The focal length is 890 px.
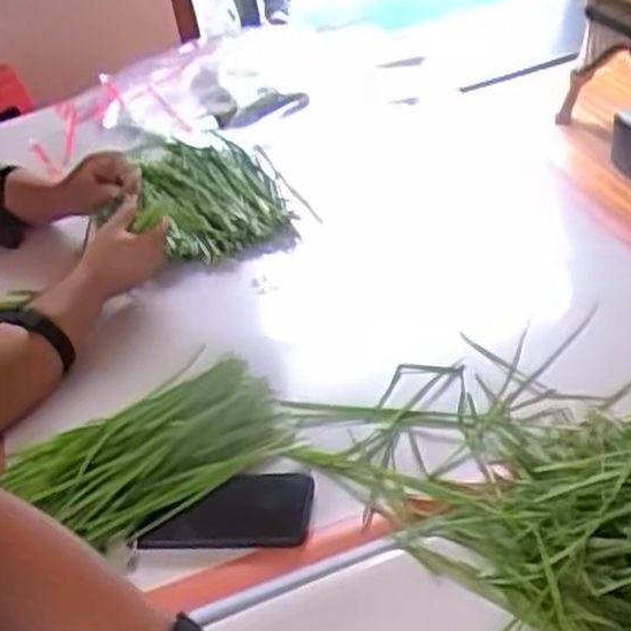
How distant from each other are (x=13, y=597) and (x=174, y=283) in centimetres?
72.5

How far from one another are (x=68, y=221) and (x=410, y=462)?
658 millimetres

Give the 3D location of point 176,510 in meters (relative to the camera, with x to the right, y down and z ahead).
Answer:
(-0.123, 0.173, 0.783)

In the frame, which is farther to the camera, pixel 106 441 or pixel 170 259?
pixel 170 259

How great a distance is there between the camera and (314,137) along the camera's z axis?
1.399 m

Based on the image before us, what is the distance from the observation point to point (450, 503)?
75.0 cm

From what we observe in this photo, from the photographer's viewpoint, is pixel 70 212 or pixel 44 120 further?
pixel 44 120

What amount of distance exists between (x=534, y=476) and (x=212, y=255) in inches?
20.39

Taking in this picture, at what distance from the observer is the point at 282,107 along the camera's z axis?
1376 mm

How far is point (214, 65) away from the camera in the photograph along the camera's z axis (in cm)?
145.4

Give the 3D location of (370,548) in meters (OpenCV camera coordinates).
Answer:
(0.046, 0.195, 0.735)

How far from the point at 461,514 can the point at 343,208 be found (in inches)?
32.00

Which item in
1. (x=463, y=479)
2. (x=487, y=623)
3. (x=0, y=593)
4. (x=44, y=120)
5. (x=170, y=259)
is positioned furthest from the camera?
(x=44, y=120)

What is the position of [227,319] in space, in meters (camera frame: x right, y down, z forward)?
(-0.106, 0.005, 1.072)

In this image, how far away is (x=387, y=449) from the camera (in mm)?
821

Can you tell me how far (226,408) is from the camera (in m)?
0.837

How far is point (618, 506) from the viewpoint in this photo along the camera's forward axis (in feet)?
2.304

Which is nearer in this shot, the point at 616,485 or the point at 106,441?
the point at 616,485

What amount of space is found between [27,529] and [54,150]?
116.3cm

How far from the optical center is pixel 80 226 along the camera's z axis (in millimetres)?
1248

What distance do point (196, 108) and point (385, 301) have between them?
0.457m

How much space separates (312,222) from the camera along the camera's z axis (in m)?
1.155

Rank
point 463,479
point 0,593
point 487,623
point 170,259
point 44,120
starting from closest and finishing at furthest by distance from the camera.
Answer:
point 0,593 → point 487,623 → point 463,479 → point 170,259 → point 44,120
